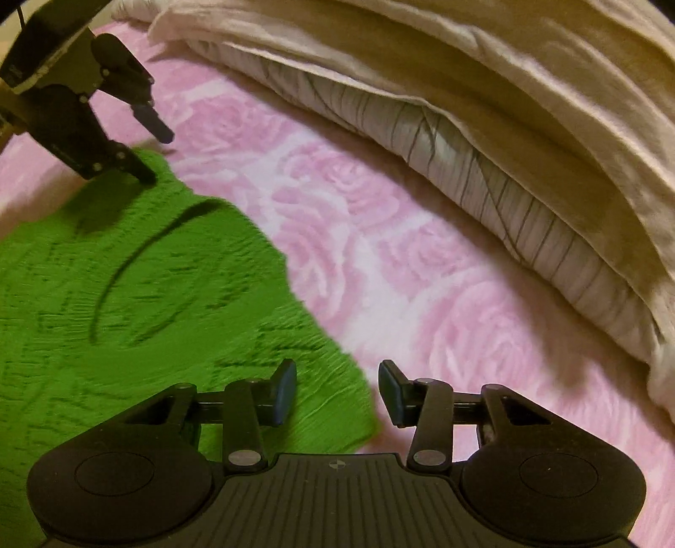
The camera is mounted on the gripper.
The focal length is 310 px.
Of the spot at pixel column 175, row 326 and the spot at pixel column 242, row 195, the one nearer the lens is the spot at pixel column 175, row 326.
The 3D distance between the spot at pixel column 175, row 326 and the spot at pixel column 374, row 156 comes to 21.2 centimeters.
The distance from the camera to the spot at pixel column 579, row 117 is 10.5 centimeters.
